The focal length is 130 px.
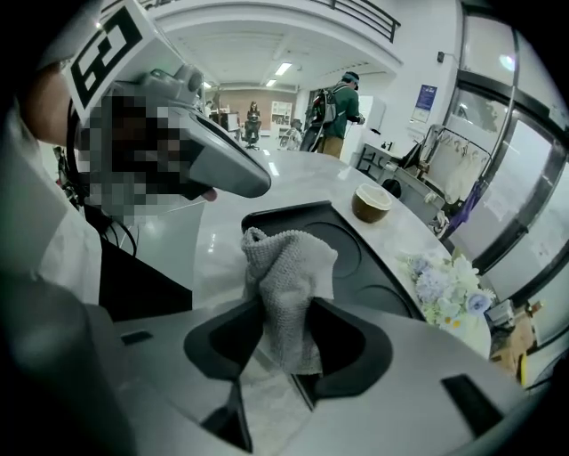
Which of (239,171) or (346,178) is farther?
(346,178)

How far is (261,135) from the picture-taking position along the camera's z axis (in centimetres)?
357.5

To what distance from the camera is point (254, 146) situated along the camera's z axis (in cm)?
346.9

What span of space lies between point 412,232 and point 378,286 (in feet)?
1.11

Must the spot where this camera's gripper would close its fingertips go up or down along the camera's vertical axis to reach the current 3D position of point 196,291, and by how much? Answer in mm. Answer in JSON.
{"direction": "down", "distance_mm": 32}

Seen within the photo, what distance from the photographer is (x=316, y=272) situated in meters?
0.10

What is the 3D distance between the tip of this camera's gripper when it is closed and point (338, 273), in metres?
0.07

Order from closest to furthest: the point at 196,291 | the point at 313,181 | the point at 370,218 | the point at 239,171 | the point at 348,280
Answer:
the point at 239,171
the point at 348,280
the point at 196,291
the point at 370,218
the point at 313,181

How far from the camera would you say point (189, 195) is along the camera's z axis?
4.98 inches

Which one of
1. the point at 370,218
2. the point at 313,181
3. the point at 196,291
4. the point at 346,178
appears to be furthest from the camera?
the point at 346,178

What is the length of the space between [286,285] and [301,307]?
22 mm

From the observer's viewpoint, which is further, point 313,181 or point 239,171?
point 313,181

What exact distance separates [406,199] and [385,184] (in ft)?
1.25

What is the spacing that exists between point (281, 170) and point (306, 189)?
155 mm

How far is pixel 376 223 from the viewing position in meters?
0.32

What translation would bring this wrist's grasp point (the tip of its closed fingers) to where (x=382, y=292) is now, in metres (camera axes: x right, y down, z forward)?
(0.111, 0.014, 0.015)

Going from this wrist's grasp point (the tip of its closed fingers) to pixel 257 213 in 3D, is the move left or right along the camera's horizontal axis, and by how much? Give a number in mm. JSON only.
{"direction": "left", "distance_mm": 30}

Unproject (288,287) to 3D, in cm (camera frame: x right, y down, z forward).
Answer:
(0.1, 4.1, 9.5)

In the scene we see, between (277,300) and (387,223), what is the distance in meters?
0.38

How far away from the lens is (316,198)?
0.36 metres

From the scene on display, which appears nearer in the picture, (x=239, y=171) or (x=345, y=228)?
(x=239, y=171)

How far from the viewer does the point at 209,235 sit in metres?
0.23

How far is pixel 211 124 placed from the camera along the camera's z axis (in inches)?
3.70

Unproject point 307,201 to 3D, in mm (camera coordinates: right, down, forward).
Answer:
(52, -77, 346)

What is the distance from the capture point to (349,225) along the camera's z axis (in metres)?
0.18

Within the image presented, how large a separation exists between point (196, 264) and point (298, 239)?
0.604 feet

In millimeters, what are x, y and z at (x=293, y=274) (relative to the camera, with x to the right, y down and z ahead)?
(5, 32, 96)
